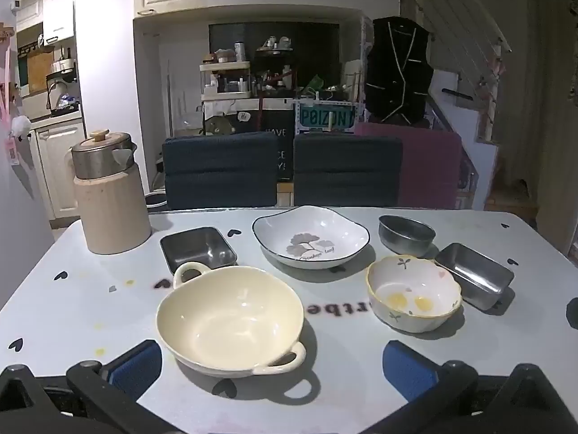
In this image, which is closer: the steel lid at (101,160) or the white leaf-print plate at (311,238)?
the steel lid
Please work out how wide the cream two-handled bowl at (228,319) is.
17.4 cm
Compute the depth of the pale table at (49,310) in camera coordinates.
46.3 cm
